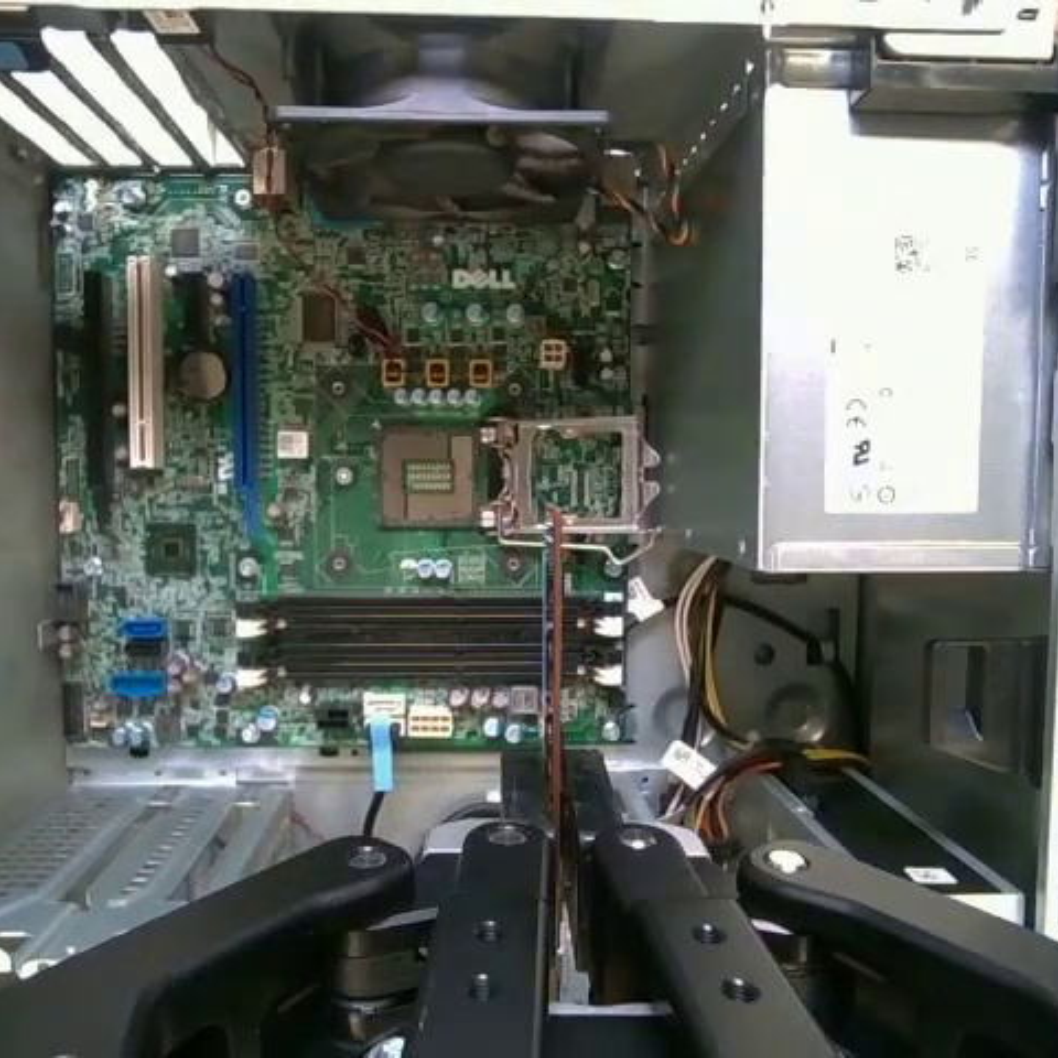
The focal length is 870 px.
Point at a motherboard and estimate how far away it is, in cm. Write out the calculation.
Pixel: (325, 424)
Edge pixels: (58, 461), (638, 470)
Size in the image = √((638 − 58)² + (470 − 461)²) = 580 px
Actual size ≈ 24.5 cm
Depth = focal length × actual size ÷ size in the image = 870 × 24.5 ÷ 580 = 36.8 cm
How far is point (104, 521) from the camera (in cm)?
36.9
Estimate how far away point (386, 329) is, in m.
0.370
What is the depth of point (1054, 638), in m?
0.233
